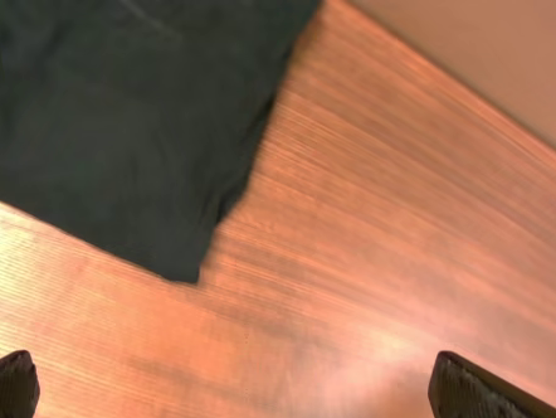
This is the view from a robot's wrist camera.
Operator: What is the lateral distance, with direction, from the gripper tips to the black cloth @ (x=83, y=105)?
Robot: Maybe 8.8 centimeters left.
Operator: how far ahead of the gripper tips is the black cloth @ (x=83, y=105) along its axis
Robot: Estimated 17.1 centimeters.
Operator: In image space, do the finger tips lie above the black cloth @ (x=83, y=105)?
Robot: No.
